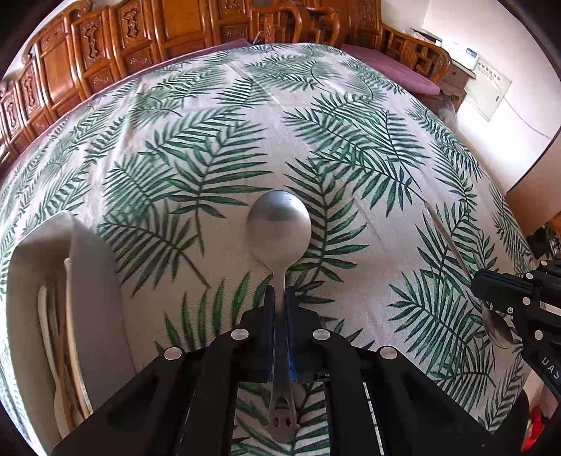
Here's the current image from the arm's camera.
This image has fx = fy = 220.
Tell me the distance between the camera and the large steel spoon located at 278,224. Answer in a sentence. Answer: The camera is 5.5 inches from the large steel spoon located at 278,224.
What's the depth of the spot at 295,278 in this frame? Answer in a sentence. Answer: The camera is 5.4 inches from the spot at 295,278.
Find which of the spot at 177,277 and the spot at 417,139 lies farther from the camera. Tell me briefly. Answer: The spot at 417,139, by depth.
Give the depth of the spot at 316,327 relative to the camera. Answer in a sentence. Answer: The spot at 316,327 sits about 3.4 inches away.
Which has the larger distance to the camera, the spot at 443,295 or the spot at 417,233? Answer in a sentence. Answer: It's the spot at 417,233.
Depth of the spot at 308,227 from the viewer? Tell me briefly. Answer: About 5.7 inches.
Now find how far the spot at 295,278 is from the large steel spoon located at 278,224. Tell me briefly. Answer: Estimated: 1.4 inches.
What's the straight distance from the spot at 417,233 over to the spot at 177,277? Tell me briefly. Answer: Just about 7.5 inches.
